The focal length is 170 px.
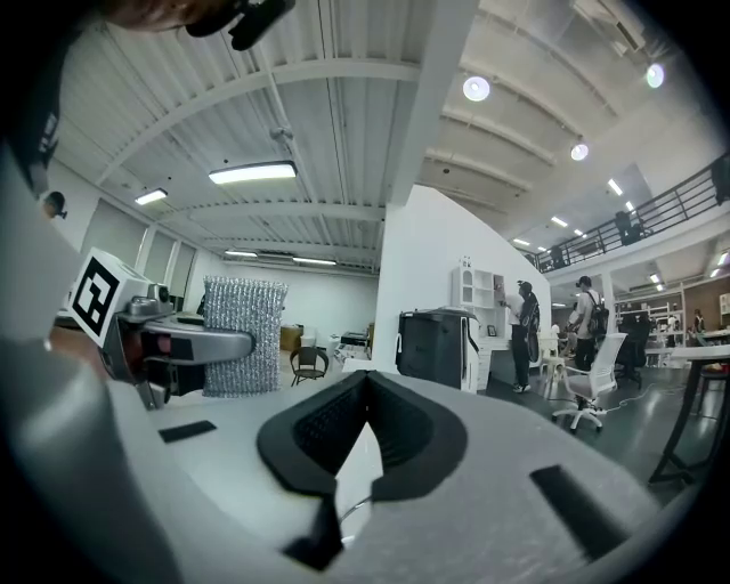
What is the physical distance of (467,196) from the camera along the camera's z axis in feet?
18.082

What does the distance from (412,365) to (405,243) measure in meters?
1.411

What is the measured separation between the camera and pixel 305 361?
2371 mm

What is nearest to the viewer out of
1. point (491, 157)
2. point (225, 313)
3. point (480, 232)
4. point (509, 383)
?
point (225, 313)

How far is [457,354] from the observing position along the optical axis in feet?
4.439

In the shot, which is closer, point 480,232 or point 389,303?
point 389,303

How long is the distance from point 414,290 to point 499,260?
6.615ft

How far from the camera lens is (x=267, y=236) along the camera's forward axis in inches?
153.57

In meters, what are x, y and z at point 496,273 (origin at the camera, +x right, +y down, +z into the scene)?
(2.498, -0.230, 2.949)

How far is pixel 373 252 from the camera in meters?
4.406

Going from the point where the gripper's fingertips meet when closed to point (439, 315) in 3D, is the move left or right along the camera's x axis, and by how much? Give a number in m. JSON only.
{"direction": "right", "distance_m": 0.600}

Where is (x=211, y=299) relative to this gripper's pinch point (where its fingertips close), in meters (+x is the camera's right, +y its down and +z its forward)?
(-0.149, -0.039, 0.025)

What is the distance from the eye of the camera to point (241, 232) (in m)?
3.618

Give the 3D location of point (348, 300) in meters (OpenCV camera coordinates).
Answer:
(-0.703, 0.493, 5.296)

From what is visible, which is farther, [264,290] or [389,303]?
[389,303]

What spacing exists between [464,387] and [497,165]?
654.1 centimetres

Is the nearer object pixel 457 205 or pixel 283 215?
pixel 283 215

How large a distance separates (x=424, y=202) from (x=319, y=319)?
4289 millimetres

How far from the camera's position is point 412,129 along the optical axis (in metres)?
1.057

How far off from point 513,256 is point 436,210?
204.1 cm

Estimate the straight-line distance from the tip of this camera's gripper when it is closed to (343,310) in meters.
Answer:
5.233

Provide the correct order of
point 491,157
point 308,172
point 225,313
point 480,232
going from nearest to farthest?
point 225,313 < point 308,172 < point 480,232 < point 491,157

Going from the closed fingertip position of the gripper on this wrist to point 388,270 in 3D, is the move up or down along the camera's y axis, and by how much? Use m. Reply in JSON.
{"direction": "up", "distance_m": 0.218}

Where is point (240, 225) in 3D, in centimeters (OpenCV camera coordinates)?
(-302.4, -137.7, 327.1)

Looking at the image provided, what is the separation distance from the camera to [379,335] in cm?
186.0

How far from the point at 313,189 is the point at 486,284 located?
3.270 meters

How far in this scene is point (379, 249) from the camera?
4.176 metres
